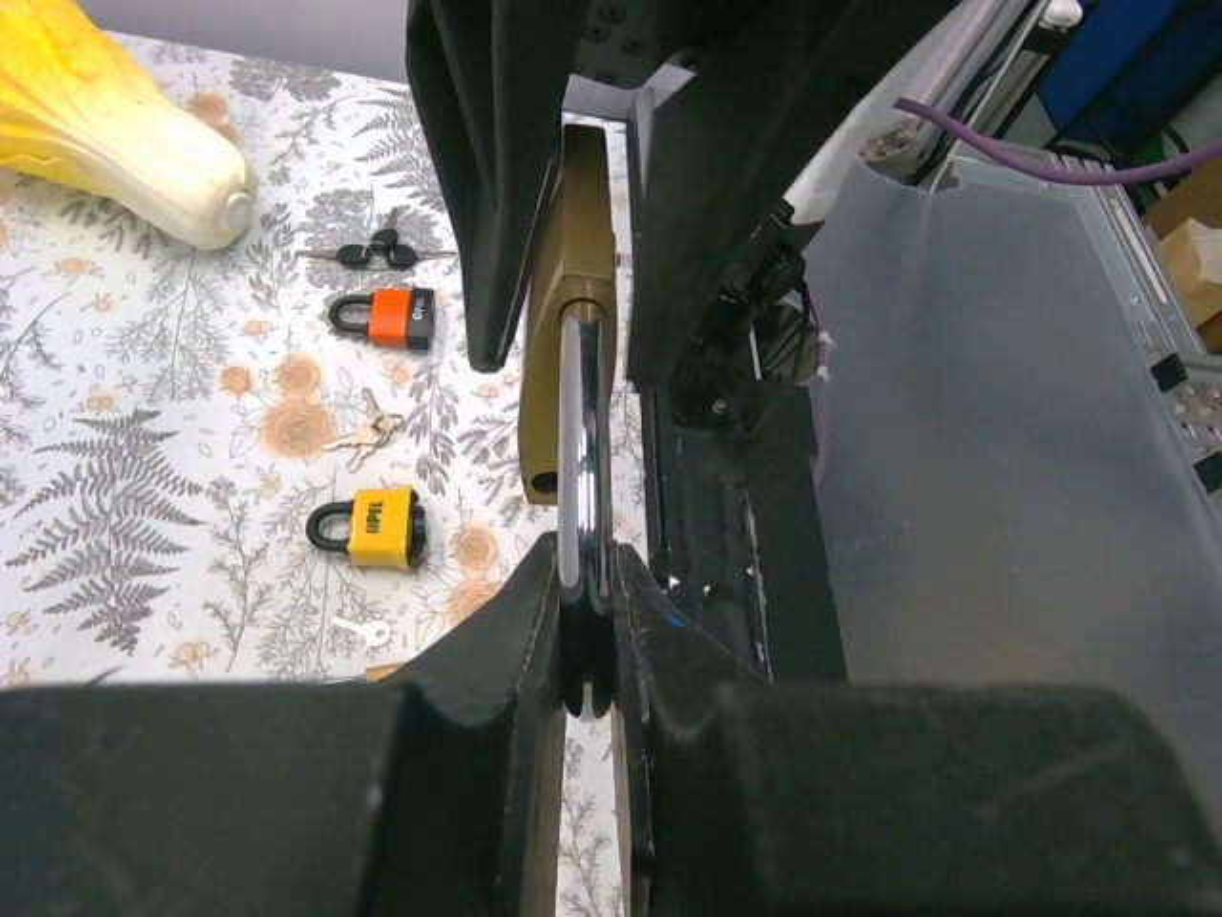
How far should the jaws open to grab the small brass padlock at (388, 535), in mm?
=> around 46 mm
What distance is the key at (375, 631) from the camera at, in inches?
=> around 17.3 in
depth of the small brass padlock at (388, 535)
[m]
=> around 0.437 m
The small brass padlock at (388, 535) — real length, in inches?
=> around 2.8 in
